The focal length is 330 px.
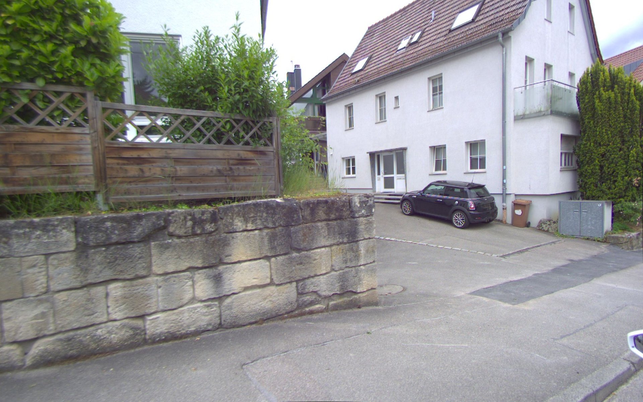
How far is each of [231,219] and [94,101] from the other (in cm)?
154

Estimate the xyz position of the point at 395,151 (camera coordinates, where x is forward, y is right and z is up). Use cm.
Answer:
(1663, 359, 250)

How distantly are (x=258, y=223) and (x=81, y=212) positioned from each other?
1.53 meters

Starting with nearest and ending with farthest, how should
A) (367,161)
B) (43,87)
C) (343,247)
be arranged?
(43,87) < (343,247) < (367,161)

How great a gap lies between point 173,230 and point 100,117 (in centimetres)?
136

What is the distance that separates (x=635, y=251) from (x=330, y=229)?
10033 millimetres

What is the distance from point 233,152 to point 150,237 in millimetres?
1262

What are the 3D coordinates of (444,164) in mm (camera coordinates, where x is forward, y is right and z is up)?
(13778, 5021, 1571)

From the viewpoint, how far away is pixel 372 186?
1772 centimetres

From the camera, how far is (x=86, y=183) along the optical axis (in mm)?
2962

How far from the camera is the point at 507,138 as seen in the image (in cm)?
1171

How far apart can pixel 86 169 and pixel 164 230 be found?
2.98 ft

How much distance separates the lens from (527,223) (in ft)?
37.9

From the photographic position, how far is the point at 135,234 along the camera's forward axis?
8.99 ft

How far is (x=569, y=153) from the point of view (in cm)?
1267

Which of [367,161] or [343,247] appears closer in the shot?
[343,247]

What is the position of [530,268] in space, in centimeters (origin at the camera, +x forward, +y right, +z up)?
(684, 428, -130)

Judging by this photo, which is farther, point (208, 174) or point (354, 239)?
point (354, 239)

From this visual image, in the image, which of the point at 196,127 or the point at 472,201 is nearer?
the point at 196,127

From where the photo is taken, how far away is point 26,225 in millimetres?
2353

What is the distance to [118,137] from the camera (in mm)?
3049

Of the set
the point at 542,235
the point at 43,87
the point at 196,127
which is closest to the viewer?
the point at 43,87

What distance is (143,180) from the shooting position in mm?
3199
